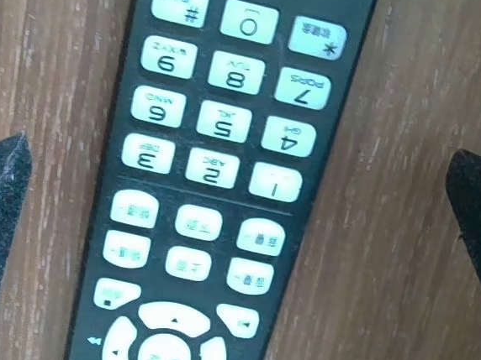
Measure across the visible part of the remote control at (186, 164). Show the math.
Physical span ≈ 4.7 cm
Opposite edges: (105, 148), (316, 191)
Span in the image = sqrt((316 - 105)^2 + (191 - 148)^2) = 215 px
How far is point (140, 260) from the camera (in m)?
0.125
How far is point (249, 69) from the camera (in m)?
0.112
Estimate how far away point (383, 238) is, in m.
0.146
